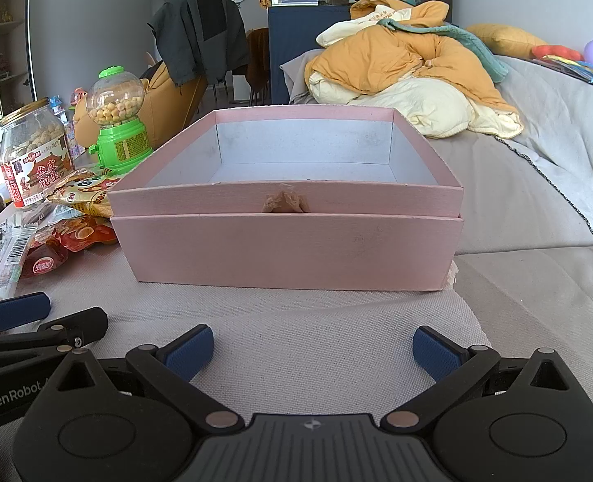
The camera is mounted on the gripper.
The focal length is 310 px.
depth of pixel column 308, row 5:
117.7 centimetres
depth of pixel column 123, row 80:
31.6 centimetres
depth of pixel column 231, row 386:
12.7 centimetres
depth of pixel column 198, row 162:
26.7 centimetres
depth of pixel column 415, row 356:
13.0 centimetres
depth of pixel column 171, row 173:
20.7 centimetres
